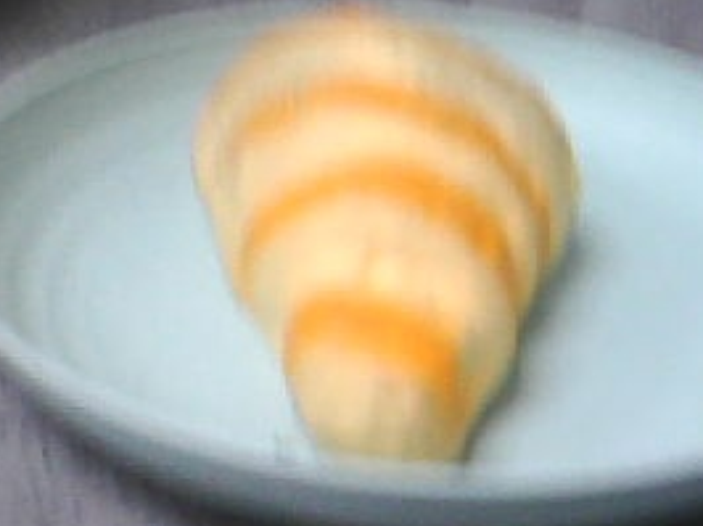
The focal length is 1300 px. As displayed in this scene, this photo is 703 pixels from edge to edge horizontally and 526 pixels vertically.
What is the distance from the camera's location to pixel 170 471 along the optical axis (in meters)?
0.21

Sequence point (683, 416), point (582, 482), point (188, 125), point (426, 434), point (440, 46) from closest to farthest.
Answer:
point (582, 482)
point (426, 434)
point (683, 416)
point (440, 46)
point (188, 125)

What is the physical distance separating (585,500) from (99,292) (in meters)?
0.12

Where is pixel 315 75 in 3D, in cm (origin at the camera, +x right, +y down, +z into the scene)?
(-0.7, -3.8, 26.7)

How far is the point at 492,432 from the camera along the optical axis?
24.1 cm

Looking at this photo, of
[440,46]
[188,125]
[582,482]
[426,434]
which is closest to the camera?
[582,482]

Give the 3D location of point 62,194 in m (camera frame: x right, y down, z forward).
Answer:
(-0.064, -0.015, 0.295)

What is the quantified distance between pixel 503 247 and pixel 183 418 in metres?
0.07

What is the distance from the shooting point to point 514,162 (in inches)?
10.26

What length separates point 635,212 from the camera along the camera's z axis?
31.6cm

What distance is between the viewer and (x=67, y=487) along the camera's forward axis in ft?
0.74

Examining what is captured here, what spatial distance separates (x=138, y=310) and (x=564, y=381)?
8.8 cm

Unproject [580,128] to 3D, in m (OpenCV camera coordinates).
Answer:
(0.061, -0.036, 0.345)

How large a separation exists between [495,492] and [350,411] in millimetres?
37

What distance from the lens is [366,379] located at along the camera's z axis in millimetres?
218

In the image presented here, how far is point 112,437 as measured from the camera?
0.694ft

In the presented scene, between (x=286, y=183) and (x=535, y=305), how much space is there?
0.209 ft

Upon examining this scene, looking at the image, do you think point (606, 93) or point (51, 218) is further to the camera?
point (606, 93)

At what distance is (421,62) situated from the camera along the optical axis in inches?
10.54

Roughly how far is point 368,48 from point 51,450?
10.2cm

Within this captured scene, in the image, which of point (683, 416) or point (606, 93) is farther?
point (606, 93)

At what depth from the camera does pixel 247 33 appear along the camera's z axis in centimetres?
34.8

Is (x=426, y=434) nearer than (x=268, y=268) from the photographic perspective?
Yes
